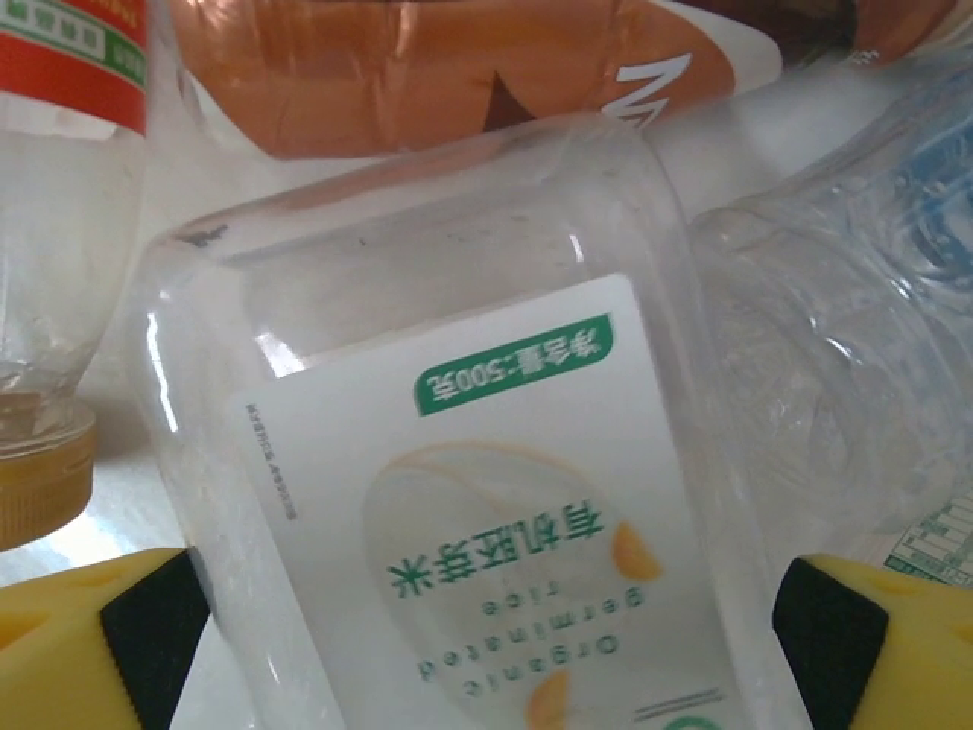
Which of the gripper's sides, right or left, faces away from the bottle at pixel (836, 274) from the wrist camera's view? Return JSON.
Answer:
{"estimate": "left"}
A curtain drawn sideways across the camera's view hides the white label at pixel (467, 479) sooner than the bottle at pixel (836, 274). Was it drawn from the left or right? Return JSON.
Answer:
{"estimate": "left"}
